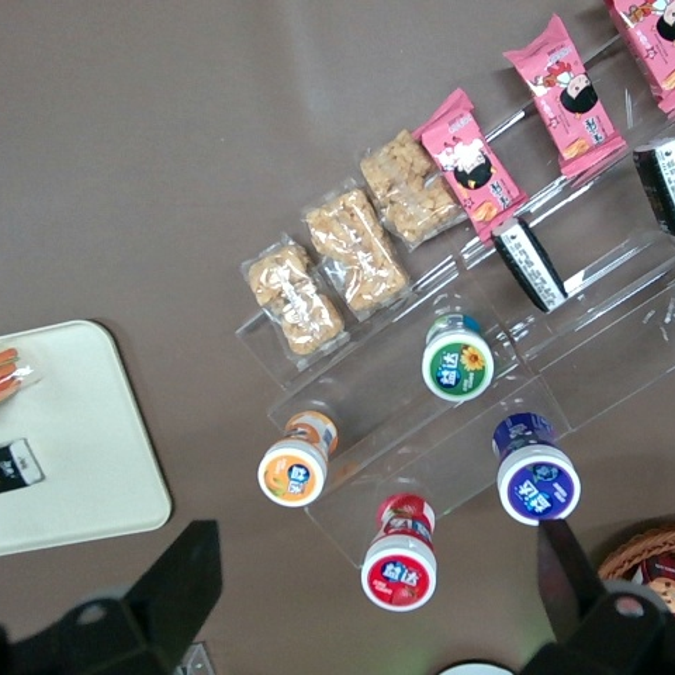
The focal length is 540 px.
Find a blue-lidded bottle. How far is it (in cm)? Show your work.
Position in the image: (535, 477)
Endpoints: (496, 478), (567, 458)
Apparent span = √((567 − 496)² + (478 − 458)²) = 74 px
Actual span ≈ 4.9 cm
Distance from the camera = focal length × actual span ÷ apparent span = 540 × 4.9 ÷ 74 = 35.8 cm
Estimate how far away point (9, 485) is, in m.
0.624
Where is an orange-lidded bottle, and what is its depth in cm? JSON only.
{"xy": [294, 468], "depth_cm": 44.2}
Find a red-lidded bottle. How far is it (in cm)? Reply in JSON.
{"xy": [400, 567], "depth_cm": 38.8}
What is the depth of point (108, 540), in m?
0.672
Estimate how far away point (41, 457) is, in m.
0.646
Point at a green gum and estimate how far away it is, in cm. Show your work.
Position in the image: (457, 360)
Endpoints: (422, 358), (492, 358)
Apparent span = 492 − 422 = 70 px
Actual span ≈ 5.4 cm
Distance from the camera = focal length × actual span ÷ apparent span = 540 × 5.4 ÷ 70 = 41.7 cm
